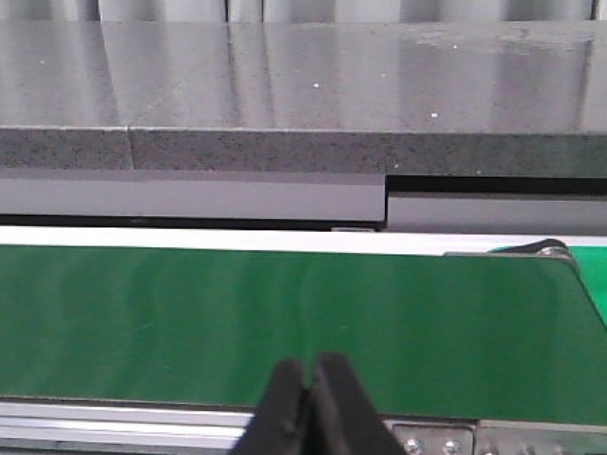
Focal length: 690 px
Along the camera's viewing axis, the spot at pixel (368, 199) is 0.626 m out.
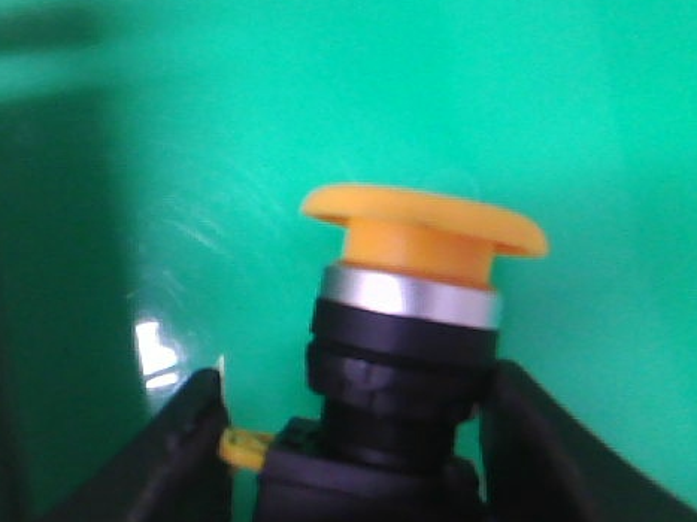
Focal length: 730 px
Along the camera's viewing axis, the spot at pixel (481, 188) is 0.175 m out.
